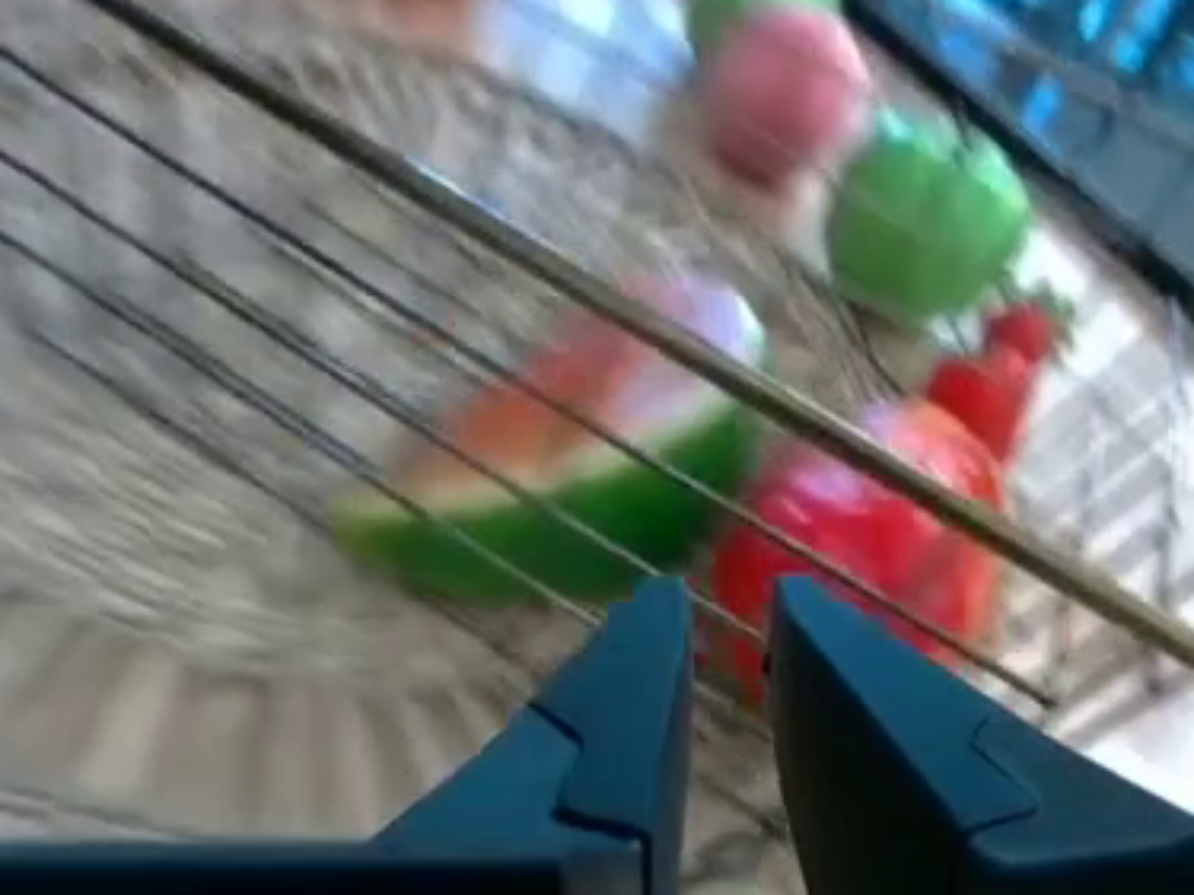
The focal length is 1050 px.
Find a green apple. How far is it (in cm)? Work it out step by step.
Position in the image: (931, 208)
Opposite edges: (891, 317), (961, 136)
Size in pixels = sqrt((961 - 891)^2 + (317 - 136)^2) = 194 px
Physical size: about 7.5 cm
Depth = focal length * physical size / size in pixels = 1050 * 7.5 / 194 = 40.6 cm
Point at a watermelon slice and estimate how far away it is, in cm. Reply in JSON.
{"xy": [711, 450], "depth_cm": 26.8}
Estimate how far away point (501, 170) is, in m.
0.415
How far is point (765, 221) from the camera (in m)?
0.455
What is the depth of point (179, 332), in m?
0.289
